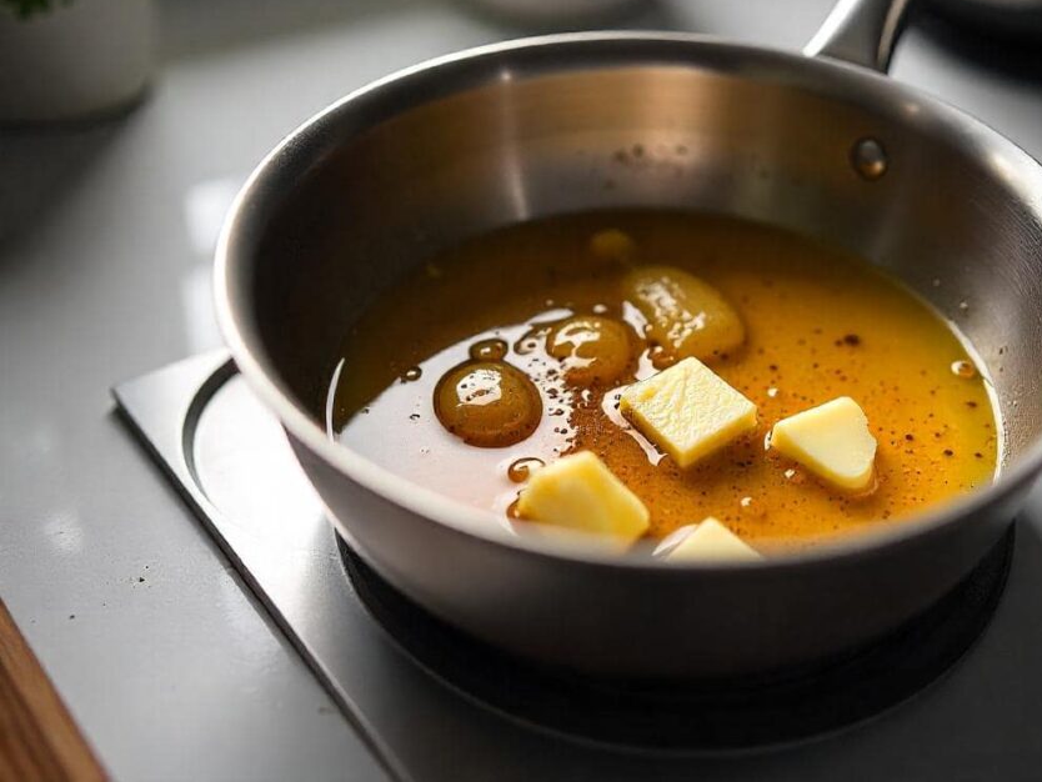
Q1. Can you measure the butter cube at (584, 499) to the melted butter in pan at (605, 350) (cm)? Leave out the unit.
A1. 7.3

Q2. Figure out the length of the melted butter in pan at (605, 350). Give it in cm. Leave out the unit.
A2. 15.5

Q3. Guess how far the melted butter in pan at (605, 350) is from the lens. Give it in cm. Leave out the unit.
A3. 50.9

